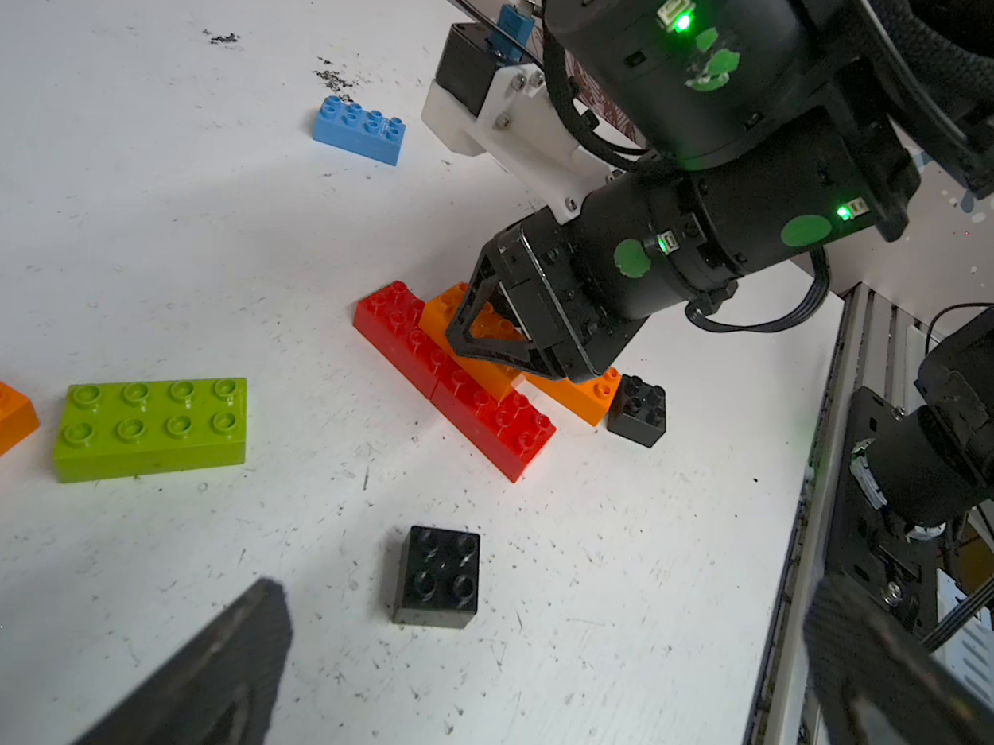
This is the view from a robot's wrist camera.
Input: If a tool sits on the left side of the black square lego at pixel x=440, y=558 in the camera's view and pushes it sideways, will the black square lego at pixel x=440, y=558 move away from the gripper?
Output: No
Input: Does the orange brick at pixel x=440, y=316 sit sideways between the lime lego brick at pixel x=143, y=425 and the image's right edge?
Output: Yes
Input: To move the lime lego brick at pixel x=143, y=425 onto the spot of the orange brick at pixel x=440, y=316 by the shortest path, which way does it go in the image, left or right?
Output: Right
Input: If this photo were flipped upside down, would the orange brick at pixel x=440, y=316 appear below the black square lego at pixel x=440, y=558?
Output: Yes
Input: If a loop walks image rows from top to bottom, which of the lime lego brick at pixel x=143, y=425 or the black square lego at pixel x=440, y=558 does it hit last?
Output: The black square lego
